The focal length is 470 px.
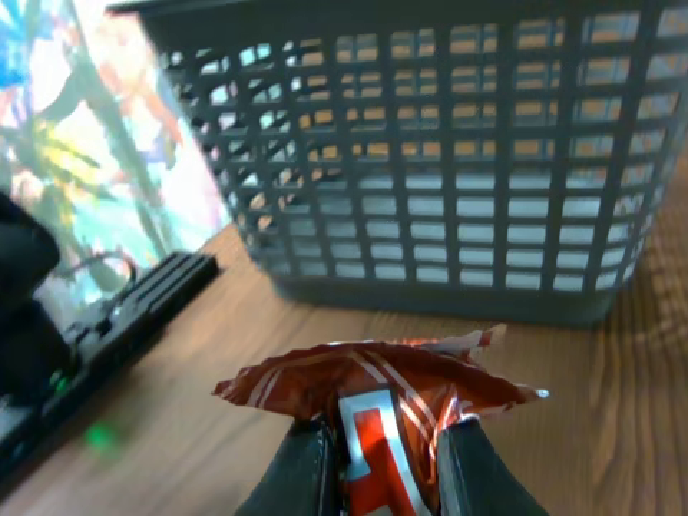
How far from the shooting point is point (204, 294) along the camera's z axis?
51.0 centimetres

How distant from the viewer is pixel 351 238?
38.9 centimetres

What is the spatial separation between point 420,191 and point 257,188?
13.7 centimetres

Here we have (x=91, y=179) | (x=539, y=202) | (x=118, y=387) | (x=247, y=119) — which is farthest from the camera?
(x=91, y=179)

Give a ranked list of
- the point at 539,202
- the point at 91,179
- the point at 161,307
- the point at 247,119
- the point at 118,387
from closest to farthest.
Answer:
the point at 539,202, the point at 247,119, the point at 118,387, the point at 161,307, the point at 91,179

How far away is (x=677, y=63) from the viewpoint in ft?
0.772

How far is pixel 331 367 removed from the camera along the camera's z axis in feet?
0.289

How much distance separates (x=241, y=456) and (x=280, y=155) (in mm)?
222

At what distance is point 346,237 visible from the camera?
39.0 centimetres

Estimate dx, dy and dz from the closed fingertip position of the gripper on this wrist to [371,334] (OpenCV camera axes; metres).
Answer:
(0.020, 0.034, 0.319)

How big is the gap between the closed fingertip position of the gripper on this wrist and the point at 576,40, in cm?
24.2

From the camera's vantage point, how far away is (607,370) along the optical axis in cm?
33.8

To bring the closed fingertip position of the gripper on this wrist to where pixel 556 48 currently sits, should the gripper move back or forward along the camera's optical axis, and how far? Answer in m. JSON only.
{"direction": "forward", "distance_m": 0.154}

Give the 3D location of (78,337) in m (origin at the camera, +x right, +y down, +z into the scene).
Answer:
(-0.235, 0.071, 0.425)

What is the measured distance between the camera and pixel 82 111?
1026 mm

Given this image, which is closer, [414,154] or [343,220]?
[414,154]

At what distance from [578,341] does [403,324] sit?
0.480 feet

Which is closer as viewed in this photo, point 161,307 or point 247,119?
point 247,119

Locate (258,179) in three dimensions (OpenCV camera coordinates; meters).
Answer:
(-0.069, -0.064, 0.384)

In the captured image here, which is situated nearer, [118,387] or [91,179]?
[118,387]

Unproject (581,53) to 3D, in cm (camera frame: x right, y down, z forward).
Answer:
(13.0, -11.2, 24.5)

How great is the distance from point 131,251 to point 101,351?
2.903 feet

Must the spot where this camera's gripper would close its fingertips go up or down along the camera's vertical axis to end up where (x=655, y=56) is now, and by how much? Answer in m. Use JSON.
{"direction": "up", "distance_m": 0.141}

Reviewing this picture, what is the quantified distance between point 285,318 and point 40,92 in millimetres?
936

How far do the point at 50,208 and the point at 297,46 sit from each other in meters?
1.189

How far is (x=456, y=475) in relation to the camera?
0.059m

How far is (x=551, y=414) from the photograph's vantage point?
1.035 ft
